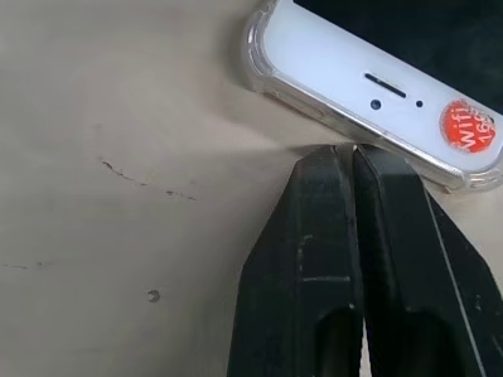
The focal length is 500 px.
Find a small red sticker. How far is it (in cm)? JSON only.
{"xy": [468, 125], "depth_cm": 10.2}
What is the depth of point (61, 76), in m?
0.100
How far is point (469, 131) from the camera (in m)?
0.102
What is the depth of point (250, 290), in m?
0.063
